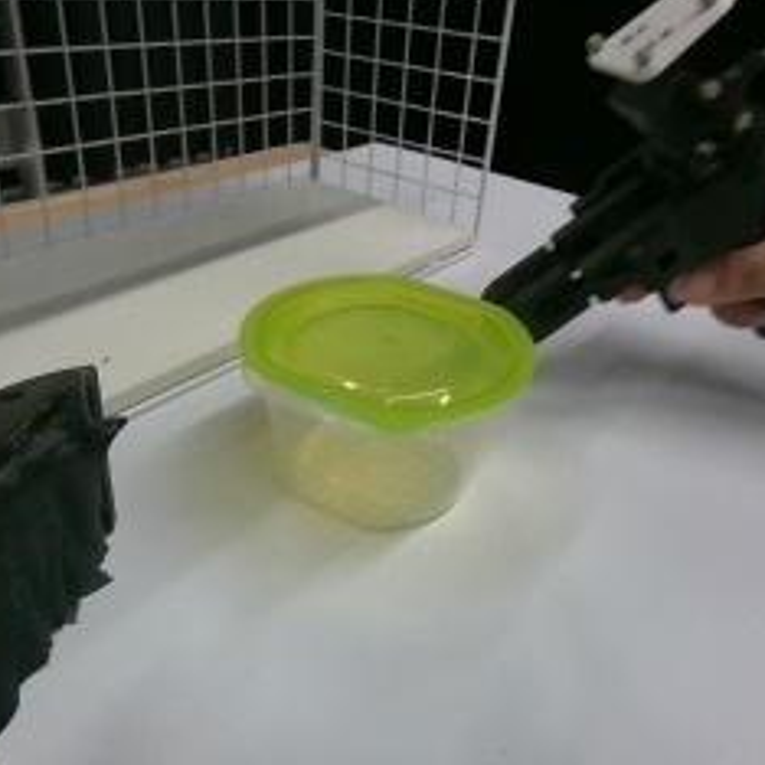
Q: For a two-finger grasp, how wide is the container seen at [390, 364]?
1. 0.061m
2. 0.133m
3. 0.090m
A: 3. 0.090m
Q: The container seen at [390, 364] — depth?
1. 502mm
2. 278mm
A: 2. 278mm
